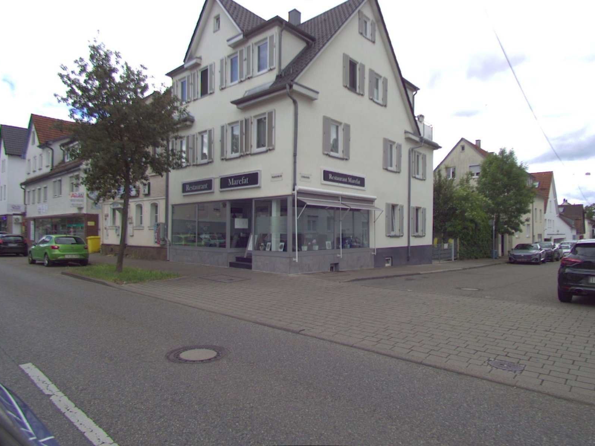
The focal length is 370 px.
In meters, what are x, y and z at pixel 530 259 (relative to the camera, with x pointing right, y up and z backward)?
(15.41, -2.35, -23.96)

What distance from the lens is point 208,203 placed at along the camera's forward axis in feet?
51.4

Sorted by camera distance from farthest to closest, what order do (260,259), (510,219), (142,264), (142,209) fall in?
1. (510,219)
2. (142,209)
3. (142,264)
4. (260,259)

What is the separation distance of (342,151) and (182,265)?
8.24 metres

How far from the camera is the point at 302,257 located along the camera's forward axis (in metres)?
12.7

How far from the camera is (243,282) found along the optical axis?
11.0m

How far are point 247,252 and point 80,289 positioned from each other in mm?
5894

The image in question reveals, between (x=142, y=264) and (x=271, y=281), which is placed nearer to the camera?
(x=271, y=281)

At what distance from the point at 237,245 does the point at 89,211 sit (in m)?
15.2

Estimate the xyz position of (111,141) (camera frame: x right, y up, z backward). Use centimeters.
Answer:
(-633, 271, -1291)

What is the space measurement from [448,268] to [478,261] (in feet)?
25.7

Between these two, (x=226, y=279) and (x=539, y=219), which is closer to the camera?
(x=226, y=279)

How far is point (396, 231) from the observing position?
1802cm

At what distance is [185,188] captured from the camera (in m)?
16.9

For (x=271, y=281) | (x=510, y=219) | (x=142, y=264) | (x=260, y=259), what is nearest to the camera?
(x=271, y=281)

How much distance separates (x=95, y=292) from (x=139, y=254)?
397 inches

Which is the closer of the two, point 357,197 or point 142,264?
point 357,197

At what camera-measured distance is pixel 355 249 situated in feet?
49.3

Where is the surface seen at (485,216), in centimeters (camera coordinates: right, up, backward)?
(1270, 42, -2456)

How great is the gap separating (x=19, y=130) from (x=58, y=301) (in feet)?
153

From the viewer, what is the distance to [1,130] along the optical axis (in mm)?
43228

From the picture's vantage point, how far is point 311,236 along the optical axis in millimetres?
14134

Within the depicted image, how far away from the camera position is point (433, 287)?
33.5ft
